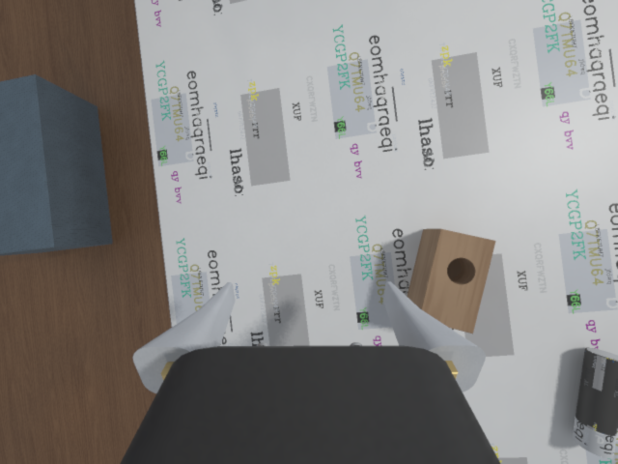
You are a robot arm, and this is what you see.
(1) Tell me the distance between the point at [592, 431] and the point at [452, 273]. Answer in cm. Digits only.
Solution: 15
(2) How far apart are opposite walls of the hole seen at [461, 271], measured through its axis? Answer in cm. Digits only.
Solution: 2
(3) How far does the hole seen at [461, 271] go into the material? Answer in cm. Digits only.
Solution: 2
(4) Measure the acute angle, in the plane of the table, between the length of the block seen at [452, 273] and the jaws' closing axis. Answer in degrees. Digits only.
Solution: 77
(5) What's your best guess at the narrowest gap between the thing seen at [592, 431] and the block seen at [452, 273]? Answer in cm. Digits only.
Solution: 10
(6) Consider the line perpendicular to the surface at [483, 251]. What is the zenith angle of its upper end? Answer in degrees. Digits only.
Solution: 0
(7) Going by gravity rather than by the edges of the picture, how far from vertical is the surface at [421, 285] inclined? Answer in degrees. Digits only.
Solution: 1
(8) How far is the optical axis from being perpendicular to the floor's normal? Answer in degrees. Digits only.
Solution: 84
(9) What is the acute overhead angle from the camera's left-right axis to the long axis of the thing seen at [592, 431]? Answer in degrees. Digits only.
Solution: 83
